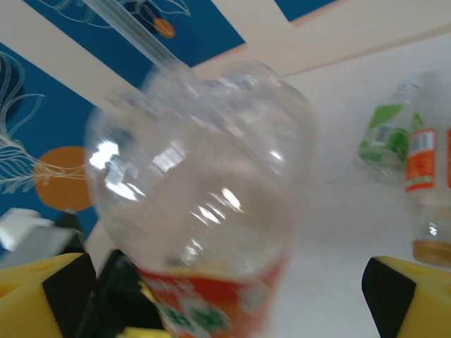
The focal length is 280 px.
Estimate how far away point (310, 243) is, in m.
0.421
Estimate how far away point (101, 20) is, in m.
0.708
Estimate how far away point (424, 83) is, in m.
0.424
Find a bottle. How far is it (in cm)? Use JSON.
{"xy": [382, 148], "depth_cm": 35.7}
